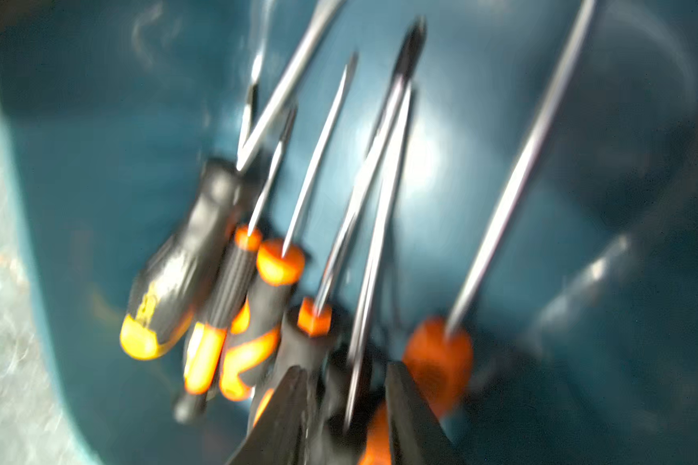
Question: Should the jaws be shifted right to match up with the screwdriver at pixel x=254, y=332? True or false?
Answer: False

Question: Estimate the distance between the camera and the screwdriver at pixel x=254, y=332. I need it in mm. Number only.
Answer: 117

